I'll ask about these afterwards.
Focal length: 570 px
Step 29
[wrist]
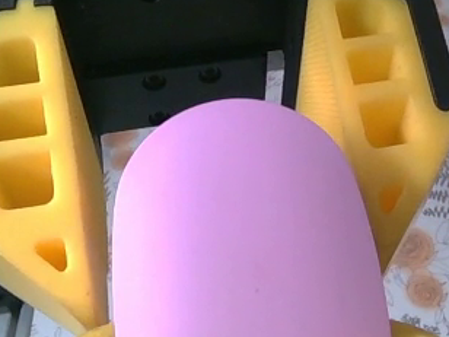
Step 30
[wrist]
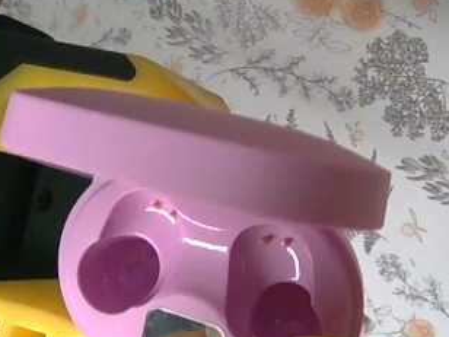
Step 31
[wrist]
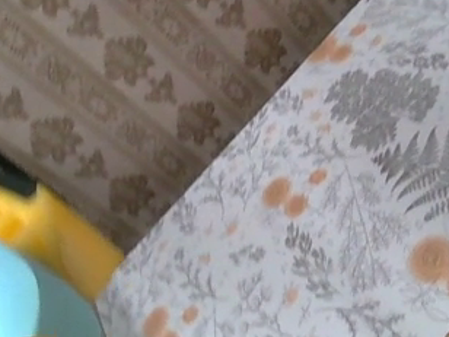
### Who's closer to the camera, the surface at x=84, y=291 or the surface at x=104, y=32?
the surface at x=84, y=291

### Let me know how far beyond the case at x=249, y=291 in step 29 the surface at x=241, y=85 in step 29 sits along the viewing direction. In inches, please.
3.3 inches

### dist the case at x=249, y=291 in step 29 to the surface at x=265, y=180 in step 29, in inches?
0.7 inches

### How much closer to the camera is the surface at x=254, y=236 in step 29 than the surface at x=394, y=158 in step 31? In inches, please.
18.5 inches

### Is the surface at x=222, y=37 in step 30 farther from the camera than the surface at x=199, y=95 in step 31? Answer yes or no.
no

